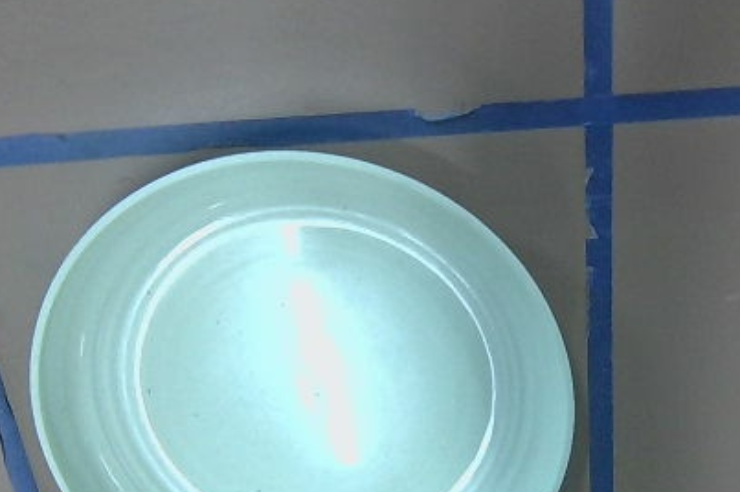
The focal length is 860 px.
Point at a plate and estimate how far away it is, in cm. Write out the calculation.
Location: (291, 347)
Opposite edges: (36, 334), (570, 447)
Span in pixels = sqrt((570 - 36)^2 + (447 - 334)^2) = 546 px
Actual span ≈ 19.5 cm
Distance = focal length * actual span / span in pixels = 860 * 19.5 / 546 = 30.7 cm
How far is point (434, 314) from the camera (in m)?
0.320
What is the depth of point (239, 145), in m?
0.300
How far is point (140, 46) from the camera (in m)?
0.286
